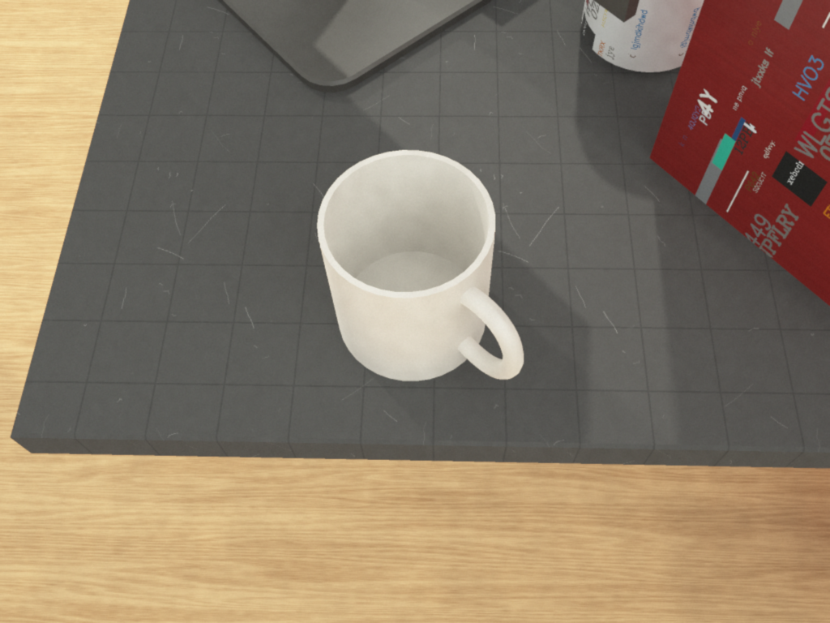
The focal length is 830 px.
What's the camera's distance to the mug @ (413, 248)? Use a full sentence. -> The distance from the camera to the mug @ (413, 248) is 483 millimetres.
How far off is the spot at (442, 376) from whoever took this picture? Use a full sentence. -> The camera is separated from the spot at (442, 376) by 452 millimetres.
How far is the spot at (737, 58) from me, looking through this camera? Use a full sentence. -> By my estimate, the spot at (737, 58) is 415 millimetres from the camera.
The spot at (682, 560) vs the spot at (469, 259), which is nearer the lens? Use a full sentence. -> When the spot at (682, 560) and the spot at (469, 259) are compared by distance to the camera, the closer is the spot at (469, 259).
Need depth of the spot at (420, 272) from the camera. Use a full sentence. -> The distance between the lens and the spot at (420, 272) is 479 millimetres.
